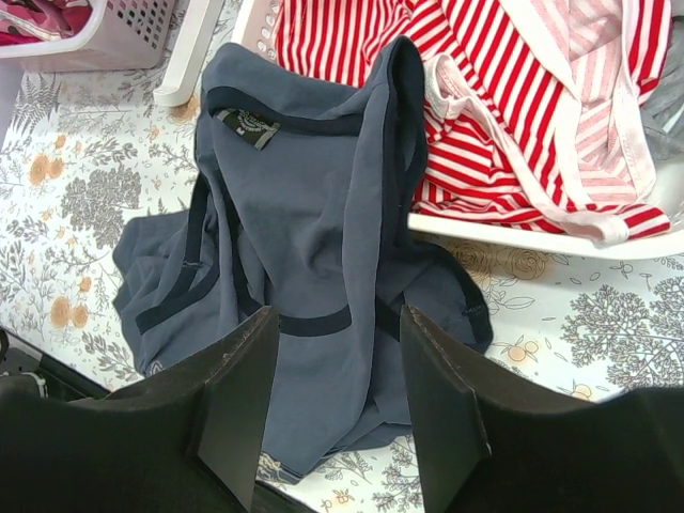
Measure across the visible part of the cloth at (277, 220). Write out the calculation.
Actual span ~ 32.5 cm
Edges: (230, 43), (339, 450)
Apparent span = sqrt((339 - 230)**2 + (450 - 43)**2) = 421 px
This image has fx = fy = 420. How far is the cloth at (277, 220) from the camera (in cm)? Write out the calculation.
Depth = focal length * actual span / apparent span = 420 * 32.5 / 421 = 32.4 cm
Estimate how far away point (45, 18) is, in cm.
45.7
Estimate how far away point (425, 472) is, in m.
0.102
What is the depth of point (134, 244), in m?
0.458
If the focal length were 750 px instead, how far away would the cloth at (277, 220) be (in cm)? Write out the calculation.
Depth = focal length * actual span / apparent span = 750 * 32.5 / 421 = 57.9 cm
